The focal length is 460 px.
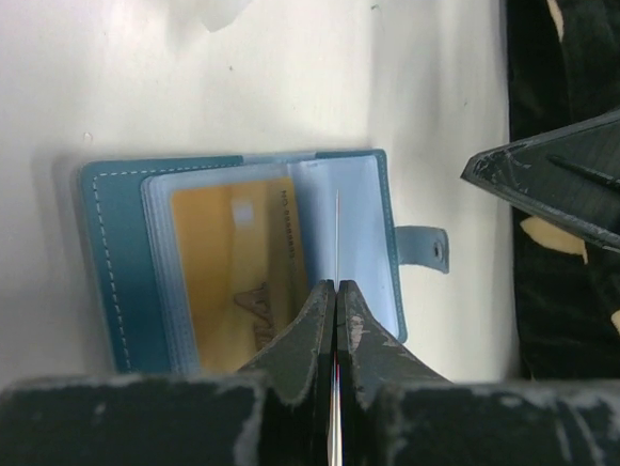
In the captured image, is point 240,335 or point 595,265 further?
point 595,265

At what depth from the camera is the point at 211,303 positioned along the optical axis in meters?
0.144

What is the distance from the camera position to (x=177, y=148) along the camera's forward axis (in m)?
0.148

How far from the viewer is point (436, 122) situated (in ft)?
1.006

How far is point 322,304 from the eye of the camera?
0.389 ft

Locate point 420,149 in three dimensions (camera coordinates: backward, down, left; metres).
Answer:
(-0.286, -0.053, -0.070)

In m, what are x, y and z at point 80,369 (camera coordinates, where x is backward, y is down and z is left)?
(-0.123, 0.035, 0.059)

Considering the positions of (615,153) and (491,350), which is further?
(491,350)

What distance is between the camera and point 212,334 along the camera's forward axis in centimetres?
14.4

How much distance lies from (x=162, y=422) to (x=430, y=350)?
280mm

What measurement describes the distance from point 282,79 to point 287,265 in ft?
0.247

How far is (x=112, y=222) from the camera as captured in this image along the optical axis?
0.123 metres

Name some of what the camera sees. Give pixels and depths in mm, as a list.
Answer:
- teal card holder [113,264]: 123 mm
- gold card [224,253]: 148 mm

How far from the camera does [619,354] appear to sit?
356 millimetres

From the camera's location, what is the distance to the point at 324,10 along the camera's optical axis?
0.689 ft

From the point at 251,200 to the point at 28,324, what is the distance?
0.236 feet

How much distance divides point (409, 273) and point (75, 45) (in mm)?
202

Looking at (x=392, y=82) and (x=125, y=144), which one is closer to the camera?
(x=125, y=144)
